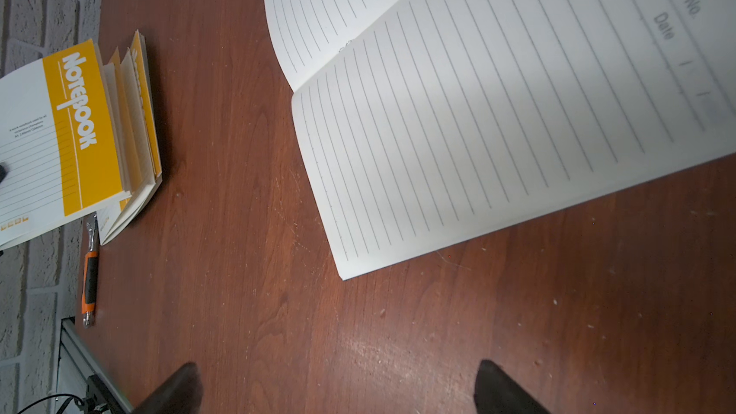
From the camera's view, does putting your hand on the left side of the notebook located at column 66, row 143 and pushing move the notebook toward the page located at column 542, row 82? yes
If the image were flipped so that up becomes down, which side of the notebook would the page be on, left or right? right
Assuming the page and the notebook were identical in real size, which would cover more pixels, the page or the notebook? the page
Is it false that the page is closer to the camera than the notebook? no
